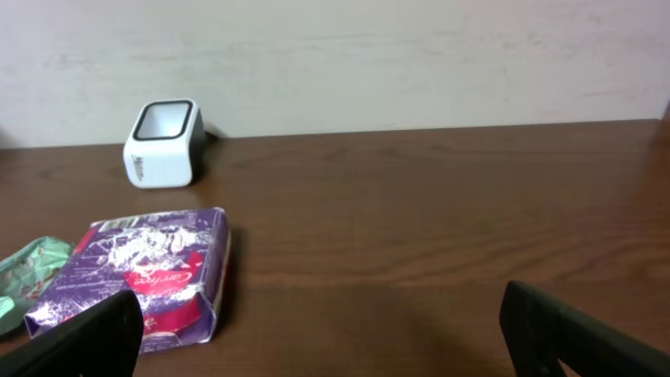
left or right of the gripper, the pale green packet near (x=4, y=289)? Left.
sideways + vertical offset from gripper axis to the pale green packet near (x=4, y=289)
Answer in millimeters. 247 mm to the left and 118 mm down.
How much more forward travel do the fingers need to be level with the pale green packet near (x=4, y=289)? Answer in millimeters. 150 mm.
